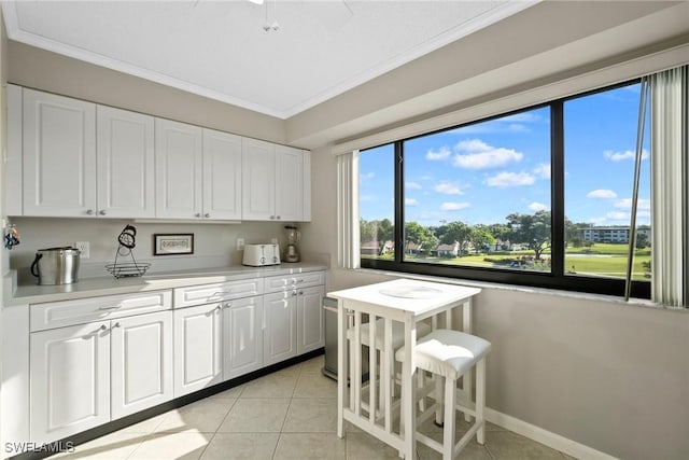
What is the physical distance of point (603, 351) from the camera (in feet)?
5.60

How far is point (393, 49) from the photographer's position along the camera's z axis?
83.8 inches

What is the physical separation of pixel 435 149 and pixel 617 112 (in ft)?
3.80

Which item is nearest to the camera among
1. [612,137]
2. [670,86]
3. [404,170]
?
[670,86]

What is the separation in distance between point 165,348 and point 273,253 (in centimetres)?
129

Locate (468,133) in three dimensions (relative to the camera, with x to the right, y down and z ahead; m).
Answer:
(0.94, -0.73, 2.45)

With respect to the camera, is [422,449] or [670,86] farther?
[422,449]

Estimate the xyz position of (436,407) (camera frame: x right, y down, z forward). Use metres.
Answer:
(0.57, 1.11, 2.02)

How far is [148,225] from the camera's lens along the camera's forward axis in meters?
2.74

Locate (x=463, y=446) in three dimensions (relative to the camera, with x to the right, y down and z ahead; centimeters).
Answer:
(64, 116, 173)

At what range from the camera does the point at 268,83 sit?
264cm

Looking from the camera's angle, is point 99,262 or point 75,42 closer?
point 75,42

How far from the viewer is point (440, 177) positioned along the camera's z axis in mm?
2633

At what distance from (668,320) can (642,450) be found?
2.20 ft

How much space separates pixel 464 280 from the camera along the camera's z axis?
2.39m

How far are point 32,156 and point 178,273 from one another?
1.21 metres

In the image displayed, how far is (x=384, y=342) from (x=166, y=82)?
8.27 ft

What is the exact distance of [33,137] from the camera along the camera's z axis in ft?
6.57

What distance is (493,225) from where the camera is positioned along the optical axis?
2.33 meters

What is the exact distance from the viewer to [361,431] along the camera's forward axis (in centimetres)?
207

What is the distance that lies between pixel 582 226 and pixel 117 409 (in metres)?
3.05

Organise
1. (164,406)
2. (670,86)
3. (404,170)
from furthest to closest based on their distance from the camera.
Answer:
(404,170), (164,406), (670,86)

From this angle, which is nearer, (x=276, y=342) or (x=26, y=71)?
(x=26, y=71)
